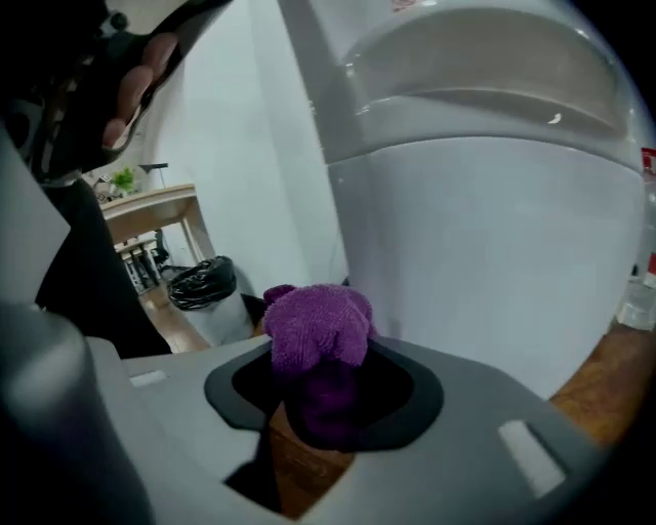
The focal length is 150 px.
From the viewpoint of this photo, the point at (313, 335) is 0.07 m away.
From the viewpoint of this photo, the point at (338, 332) is 0.07 m away.
Seen from the camera, of the point at (216, 271) and the point at (338, 314) the further one is the point at (216, 271).
The estimated depth of the point at (188, 298) from the camera is 0.34 m.
Of the point at (213, 289) and the point at (317, 328), the one in front from the camera's view is the point at (317, 328).
The point at (338, 314) and the point at (213, 289) are 0.46 m apart.
The distance from the point at (317, 328) to the point at (338, 332) is 0.01 m.
